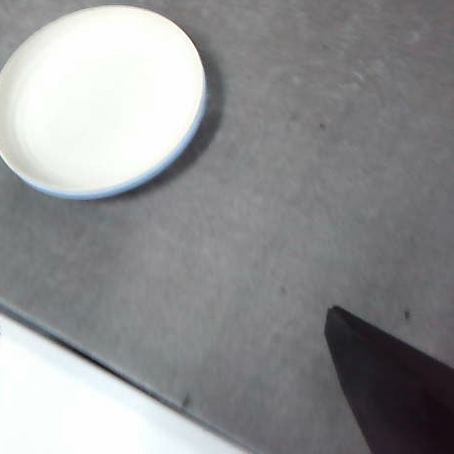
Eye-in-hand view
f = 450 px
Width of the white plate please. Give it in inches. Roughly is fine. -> About 8 in
